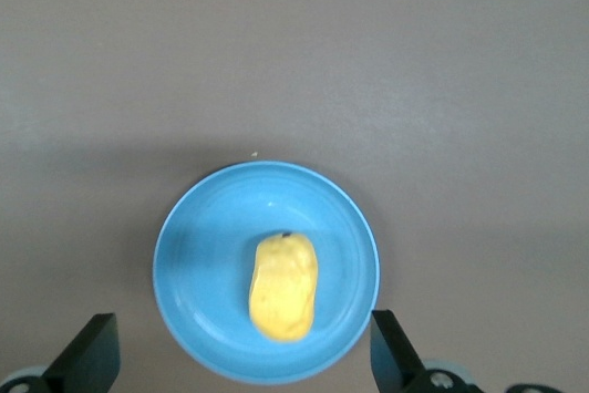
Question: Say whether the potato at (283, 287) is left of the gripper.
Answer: No.

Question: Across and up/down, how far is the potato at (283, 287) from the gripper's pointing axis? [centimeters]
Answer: 2.1 cm to the right; 5.7 cm down.

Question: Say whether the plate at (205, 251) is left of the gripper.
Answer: Yes.

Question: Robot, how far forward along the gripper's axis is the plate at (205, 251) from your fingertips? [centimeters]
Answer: 22.5 cm.

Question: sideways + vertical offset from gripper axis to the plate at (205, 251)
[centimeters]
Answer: 4.9 cm to the left; 4.6 cm down.

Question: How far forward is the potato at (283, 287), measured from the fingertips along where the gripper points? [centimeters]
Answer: 17.0 cm.

